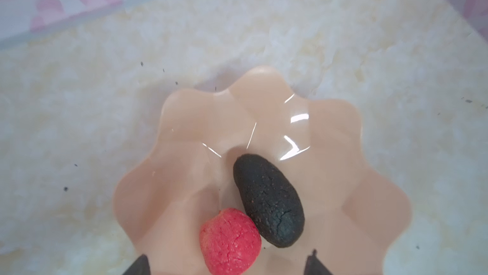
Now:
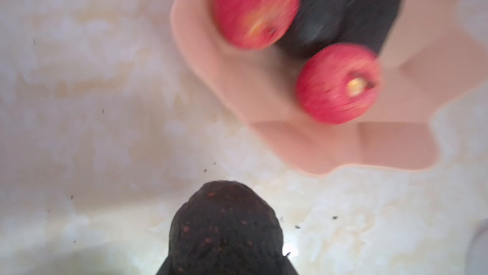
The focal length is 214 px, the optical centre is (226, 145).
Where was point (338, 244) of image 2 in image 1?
out of view
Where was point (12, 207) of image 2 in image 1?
out of view
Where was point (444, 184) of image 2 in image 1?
out of view
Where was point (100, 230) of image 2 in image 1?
out of view
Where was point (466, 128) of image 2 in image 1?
[437, 208]
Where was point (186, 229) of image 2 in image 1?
moved
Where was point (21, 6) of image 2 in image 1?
out of view
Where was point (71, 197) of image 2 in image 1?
out of view
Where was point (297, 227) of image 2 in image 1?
out of view
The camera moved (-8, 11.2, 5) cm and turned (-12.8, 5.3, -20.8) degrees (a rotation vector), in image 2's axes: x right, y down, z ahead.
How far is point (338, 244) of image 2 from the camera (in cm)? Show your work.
Same point in image 1: out of view, so can't triangulate
Estimated depth: about 20.6 cm
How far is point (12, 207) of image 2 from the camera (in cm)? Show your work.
Same point in image 1: out of view, so can't triangulate
Estimated depth: about 14.8 cm
